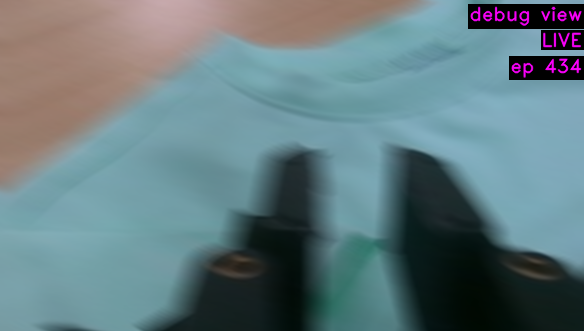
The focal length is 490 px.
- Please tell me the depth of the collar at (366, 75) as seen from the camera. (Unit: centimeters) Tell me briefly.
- 17.4 centimeters, roughly.
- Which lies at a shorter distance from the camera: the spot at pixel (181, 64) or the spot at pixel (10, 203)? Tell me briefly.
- The spot at pixel (10, 203).
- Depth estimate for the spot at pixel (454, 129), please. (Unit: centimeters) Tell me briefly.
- Its depth is about 16.5 centimeters.
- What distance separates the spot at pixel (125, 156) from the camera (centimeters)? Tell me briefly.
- About 15.9 centimeters from the camera.
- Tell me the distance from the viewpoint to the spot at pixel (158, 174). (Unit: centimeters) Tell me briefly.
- The spot at pixel (158, 174) sits about 15.5 centimeters away.
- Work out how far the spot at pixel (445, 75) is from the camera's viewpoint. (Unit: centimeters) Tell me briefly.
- 17.2 centimeters, roughly.
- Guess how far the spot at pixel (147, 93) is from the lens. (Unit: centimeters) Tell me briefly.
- Maybe 17.1 centimeters.
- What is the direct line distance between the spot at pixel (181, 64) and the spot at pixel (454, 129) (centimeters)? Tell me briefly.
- approx 10.2 centimeters
